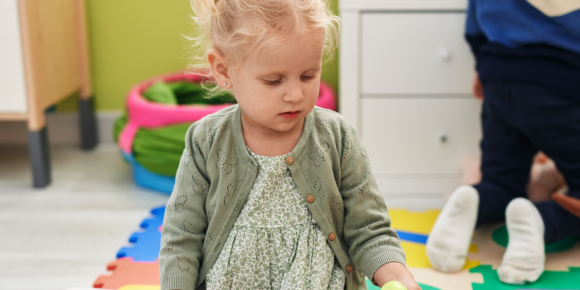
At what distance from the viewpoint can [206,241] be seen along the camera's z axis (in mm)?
871

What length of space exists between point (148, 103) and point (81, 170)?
0.34m

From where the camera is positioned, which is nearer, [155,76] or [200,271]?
[200,271]

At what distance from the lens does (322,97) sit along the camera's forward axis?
5.51ft

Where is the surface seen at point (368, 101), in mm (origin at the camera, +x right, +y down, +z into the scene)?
(174, -96, 1571)

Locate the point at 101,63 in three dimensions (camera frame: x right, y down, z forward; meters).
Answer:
(-0.55, -0.24, 2.04)

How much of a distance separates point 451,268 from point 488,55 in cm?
41

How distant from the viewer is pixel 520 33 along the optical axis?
49.7 inches

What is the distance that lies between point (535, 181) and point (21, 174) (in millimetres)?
1254

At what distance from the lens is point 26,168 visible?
1.85 meters

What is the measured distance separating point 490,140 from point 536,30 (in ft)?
0.79

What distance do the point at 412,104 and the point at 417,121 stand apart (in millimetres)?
41

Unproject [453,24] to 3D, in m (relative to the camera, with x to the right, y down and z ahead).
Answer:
(0.35, -0.26, 1.52)

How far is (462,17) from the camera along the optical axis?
1.52 meters

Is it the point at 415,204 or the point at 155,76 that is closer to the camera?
the point at 415,204

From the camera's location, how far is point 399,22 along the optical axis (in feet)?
5.01

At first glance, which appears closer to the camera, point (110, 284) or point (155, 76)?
point (110, 284)

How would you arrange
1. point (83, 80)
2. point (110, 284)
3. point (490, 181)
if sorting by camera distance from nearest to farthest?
point (110, 284) < point (490, 181) < point (83, 80)

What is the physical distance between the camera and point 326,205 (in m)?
0.87

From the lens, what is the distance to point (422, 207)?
1.53 metres

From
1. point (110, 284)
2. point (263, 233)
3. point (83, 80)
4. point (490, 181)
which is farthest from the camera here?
point (83, 80)

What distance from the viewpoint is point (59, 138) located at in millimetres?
2094

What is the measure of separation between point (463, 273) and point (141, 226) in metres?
0.64
